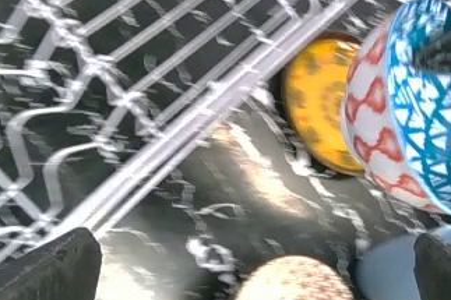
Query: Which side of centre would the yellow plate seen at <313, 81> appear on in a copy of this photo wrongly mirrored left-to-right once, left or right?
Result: left
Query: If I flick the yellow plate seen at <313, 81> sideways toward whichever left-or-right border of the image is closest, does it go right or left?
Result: right
